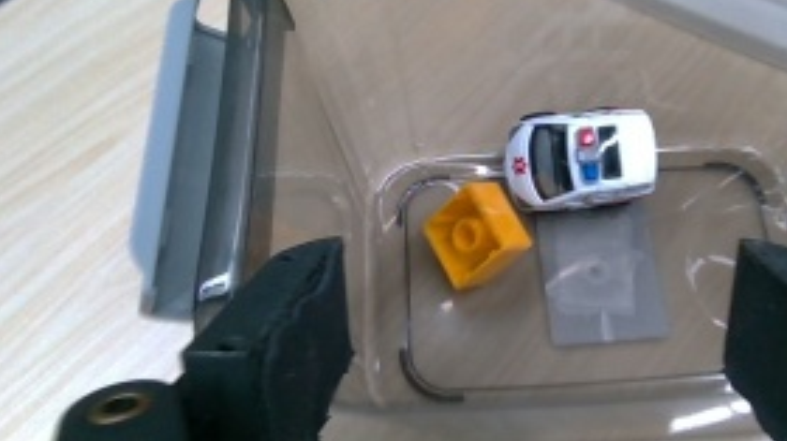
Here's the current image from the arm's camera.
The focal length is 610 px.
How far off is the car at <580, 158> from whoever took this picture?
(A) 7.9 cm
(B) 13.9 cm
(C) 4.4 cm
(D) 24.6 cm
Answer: D
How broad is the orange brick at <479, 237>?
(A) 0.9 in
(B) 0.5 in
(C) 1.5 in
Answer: C
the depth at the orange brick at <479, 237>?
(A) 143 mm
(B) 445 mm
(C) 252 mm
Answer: C
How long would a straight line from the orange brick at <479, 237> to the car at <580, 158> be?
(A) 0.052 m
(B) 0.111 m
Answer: A
